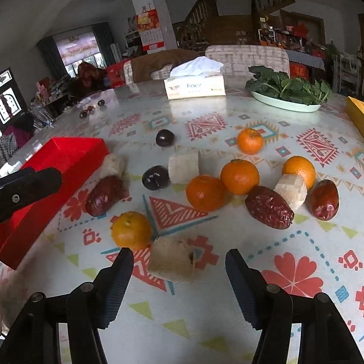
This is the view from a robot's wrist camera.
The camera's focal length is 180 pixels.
The pale chunk @ (174, 260) — how wide is it in reality? Answer: About 2.7 cm
If I'm looking through this camera, how far away is the pale chunk @ (174, 260)? Answer: About 10.5 cm
